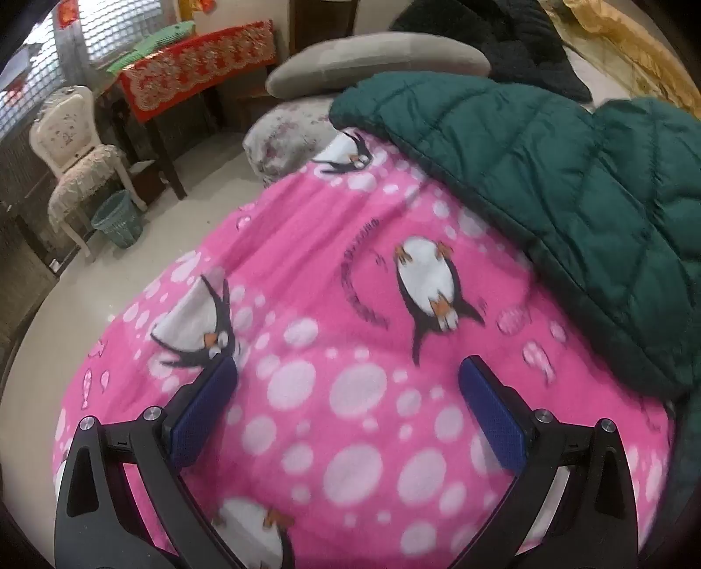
camera depth of the surface at (245, 302) (metres): 0.121
point-to-point distance the surface at (227, 447)–the surface at (143, 326) (metres): 0.085
the surface at (385, 374) z-depth (metres): 0.100
